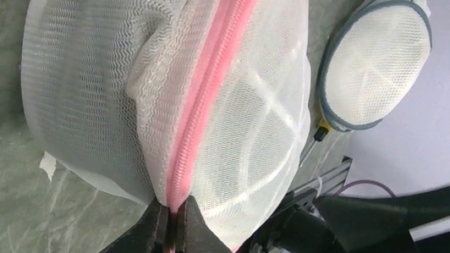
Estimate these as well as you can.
**Tell me the sideways offset of the pink zipper @ (227,33) relative to the end effector.**
right by 17 mm

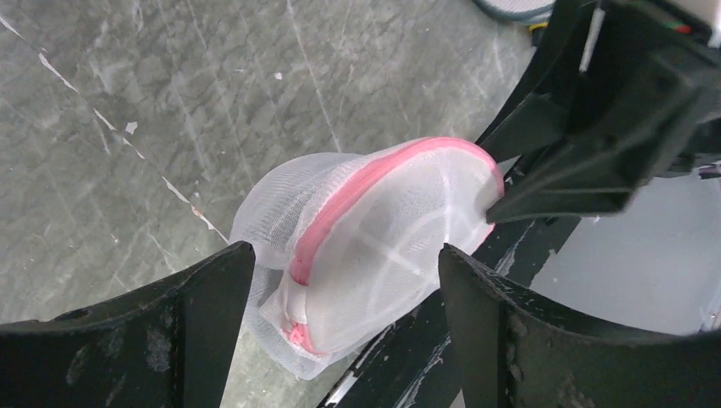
**Tell me the sideways offset of the bag @ (349,218) relative to the end effector.**
right by 1 mm

